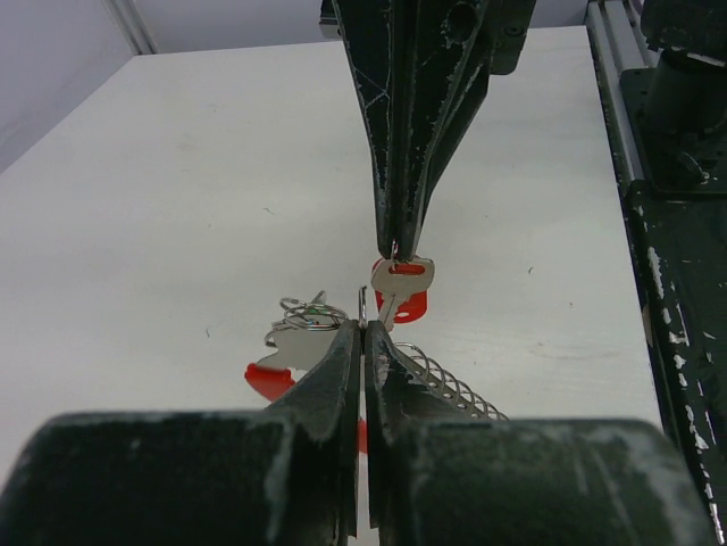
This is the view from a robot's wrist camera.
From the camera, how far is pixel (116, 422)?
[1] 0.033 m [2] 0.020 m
1
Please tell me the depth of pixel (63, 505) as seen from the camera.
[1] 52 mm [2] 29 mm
2
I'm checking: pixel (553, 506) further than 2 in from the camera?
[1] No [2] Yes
1
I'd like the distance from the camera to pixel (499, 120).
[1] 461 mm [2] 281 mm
1
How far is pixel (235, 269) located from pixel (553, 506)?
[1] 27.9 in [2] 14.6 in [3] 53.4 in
2
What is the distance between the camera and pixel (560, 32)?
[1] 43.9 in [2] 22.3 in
2
